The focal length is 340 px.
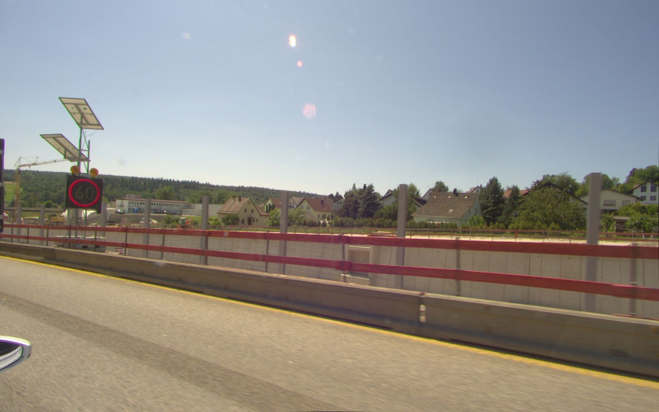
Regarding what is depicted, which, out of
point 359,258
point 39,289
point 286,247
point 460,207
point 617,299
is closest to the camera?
point 39,289

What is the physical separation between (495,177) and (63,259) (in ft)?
249

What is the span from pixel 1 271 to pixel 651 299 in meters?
34.6

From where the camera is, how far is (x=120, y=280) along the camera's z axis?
7.98 metres

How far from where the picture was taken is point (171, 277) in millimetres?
7428

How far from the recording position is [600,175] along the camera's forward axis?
8.27 metres

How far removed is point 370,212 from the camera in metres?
78.8

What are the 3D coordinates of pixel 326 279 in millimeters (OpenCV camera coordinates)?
(-382, 7088, 36899)

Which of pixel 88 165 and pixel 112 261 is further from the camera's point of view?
pixel 88 165

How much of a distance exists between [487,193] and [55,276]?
75.5 meters

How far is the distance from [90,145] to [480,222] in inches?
2236

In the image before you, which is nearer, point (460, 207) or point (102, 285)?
point (102, 285)

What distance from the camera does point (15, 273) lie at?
8.86 meters

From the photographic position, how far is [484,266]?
29.1m

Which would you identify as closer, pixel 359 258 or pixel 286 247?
pixel 286 247

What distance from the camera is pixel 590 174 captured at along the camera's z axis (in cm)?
836

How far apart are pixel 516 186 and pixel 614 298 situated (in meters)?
45.6

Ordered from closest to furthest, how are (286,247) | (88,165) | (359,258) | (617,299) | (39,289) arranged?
1. (39,289)
2. (286,247)
3. (88,165)
4. (617,299)
5. (359,258)

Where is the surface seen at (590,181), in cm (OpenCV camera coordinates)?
(648, -74, 836)

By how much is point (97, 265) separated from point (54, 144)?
32.3 feet

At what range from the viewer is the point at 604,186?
8.20 m

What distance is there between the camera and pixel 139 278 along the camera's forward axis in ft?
26.1

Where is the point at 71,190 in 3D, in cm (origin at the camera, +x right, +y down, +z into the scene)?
(-1111, -92, 1448)
